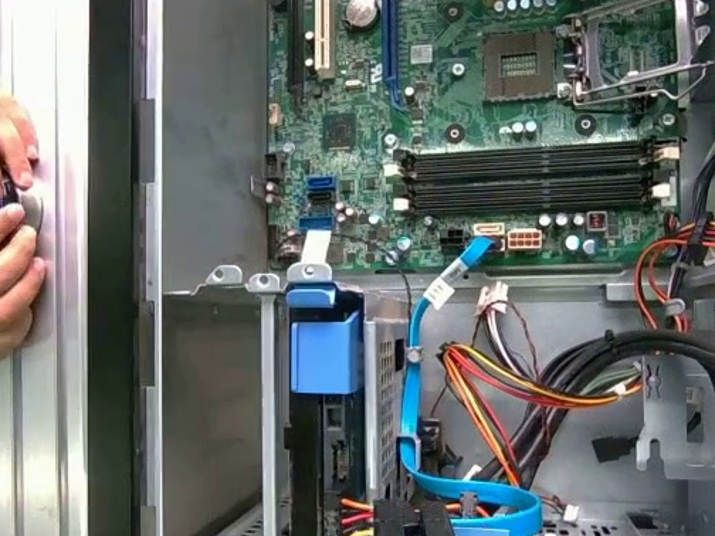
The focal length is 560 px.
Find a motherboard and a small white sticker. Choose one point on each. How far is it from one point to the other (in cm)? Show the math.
Motherboard: pixel (454, 104), depth ≈ 33.8 cm
Small white sticker: pixel (423, 53), depth ≈ 34.2 cm
Gap in the image plane ≈ 3.8 cm
Depth gap = 34.2 - 33.8 = 0.4 cm
Distance = √(gap in the image plane² + depth gap²) = √(3.8² + 0.4²) = 3.8 cm
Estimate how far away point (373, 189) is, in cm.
34.6
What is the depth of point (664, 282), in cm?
31.0
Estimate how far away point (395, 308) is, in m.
0.266
